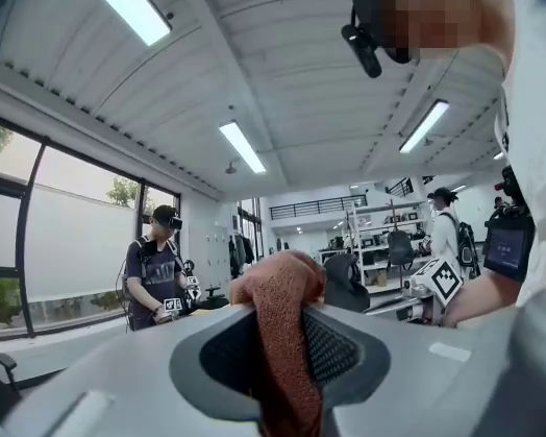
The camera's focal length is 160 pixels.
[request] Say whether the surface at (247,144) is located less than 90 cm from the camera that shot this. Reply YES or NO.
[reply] NO
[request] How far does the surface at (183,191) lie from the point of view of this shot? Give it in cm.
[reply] I'd estimate 305.9 cm.
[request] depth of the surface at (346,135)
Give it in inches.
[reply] Approximately 89.9 in.
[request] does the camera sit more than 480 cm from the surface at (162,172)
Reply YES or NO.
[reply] NO
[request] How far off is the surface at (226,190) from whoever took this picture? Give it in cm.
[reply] 418.1 cm.
